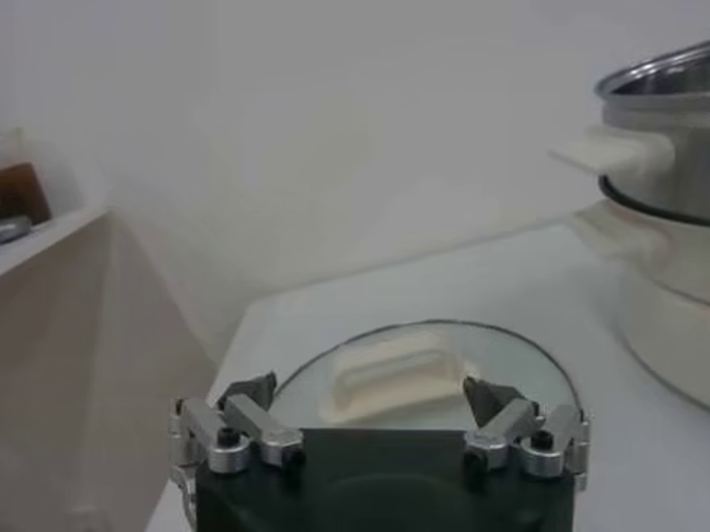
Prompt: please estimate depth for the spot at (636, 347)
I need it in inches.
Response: 14.5 inches

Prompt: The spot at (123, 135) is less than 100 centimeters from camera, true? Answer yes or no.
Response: Yes

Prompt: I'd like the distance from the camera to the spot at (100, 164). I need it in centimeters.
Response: 67.3 centimeters

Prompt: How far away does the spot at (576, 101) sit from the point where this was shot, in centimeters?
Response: 62.0 centimeters

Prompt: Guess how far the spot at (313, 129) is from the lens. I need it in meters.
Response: 0.645 meters

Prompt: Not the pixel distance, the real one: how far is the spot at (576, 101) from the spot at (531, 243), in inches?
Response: 7.5 inches

